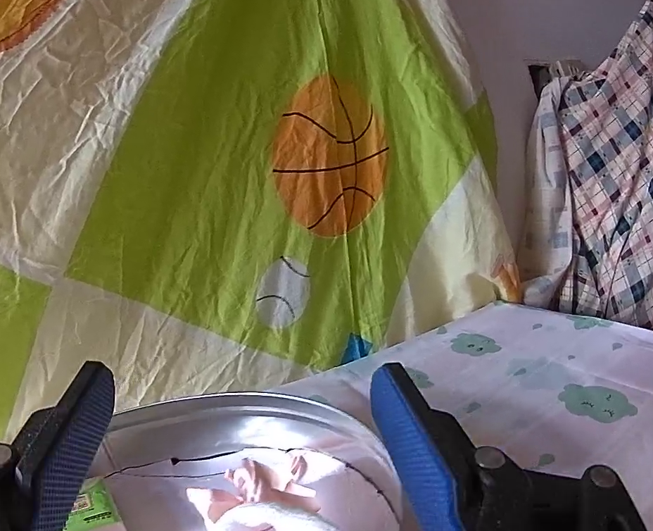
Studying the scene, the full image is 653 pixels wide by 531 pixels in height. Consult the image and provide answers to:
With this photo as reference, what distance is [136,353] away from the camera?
396 millimetres

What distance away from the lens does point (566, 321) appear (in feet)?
1.368

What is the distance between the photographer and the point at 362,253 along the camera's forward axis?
1.535 feet

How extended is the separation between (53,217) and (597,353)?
50.9 centimetres

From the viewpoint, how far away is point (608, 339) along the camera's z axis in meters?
0.351

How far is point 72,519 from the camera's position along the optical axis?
205 mm

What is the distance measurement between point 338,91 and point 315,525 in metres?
0.415

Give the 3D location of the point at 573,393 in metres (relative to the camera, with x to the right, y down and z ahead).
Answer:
(0.205, 0.101, 0.298)

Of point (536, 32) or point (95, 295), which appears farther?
point (536, 32)

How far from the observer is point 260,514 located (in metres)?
0.137

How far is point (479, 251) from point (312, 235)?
19.9cm

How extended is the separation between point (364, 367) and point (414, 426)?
1.186 feet

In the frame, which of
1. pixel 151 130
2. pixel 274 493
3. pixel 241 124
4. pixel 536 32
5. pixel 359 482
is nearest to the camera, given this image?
pixel 274 493

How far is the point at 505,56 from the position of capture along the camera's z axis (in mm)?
558

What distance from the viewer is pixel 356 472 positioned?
248mm

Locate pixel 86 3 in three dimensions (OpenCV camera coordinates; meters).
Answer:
(-0.218, -0.256, 0.313)

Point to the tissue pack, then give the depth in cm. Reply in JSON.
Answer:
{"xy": [96, 523], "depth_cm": 20.4}

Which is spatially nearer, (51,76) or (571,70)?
(51,76)
